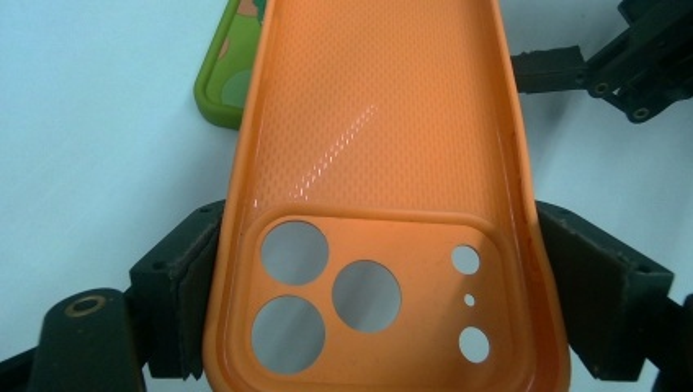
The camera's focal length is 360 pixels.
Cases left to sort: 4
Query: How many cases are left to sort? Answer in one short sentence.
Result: There are 4 cases left to sort.
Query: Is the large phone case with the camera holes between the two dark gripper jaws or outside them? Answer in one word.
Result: Between
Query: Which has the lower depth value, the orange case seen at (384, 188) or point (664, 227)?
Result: The orange case seen at (384, 188), it seems.
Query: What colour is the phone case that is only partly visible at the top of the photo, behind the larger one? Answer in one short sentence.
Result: The partly visible case is green.
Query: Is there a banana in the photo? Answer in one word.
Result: No
